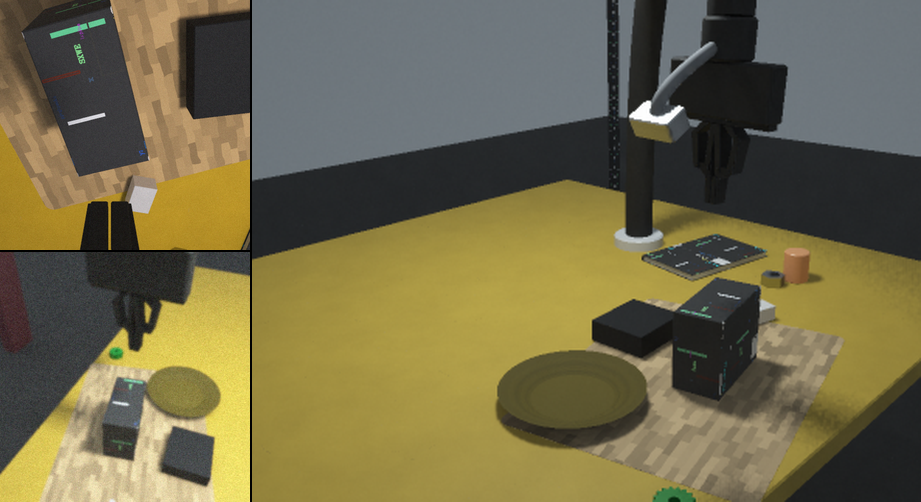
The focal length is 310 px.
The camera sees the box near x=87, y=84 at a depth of 21.5 cm.
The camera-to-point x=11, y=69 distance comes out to 30.5 cm.
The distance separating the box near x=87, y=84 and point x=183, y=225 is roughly 28.2 cm.
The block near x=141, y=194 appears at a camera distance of 36.4 cm.
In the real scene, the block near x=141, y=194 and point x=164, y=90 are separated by 12.3 cm, point to point.
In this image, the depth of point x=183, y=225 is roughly 42.2 cm.
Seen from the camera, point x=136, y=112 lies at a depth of 22.8 cm.
